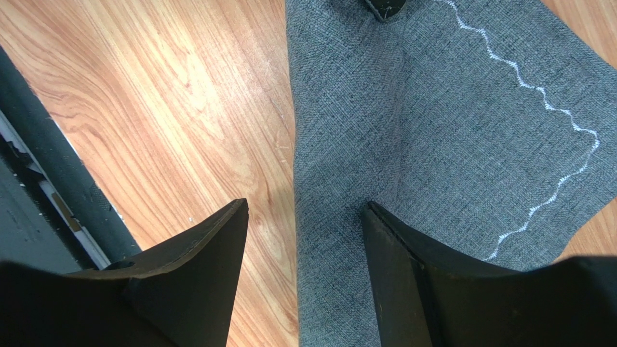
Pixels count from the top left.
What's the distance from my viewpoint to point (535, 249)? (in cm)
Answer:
18.5 cm
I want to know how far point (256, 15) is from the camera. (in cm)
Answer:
16.8 cm
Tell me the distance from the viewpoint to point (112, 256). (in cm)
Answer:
20.2 cm
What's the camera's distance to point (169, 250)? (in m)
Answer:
0.087 m
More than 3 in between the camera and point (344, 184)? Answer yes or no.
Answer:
yes
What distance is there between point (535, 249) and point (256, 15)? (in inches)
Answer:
8.3 in
